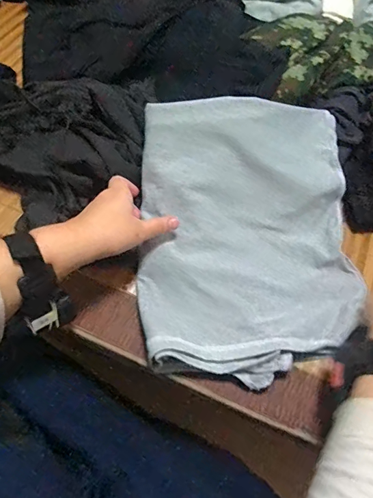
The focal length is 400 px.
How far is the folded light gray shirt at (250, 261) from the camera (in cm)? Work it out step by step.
Endpoints: (250, 98), (252, 390)
Actual size ~ 35.5 cm
Size in the image = sqrt((252 - 250)**2 + (390 - 98)**2) = 292 px
Depth = focal length * actual size / size in the image = 400 * 35.5 / 292 = 48.6 cm
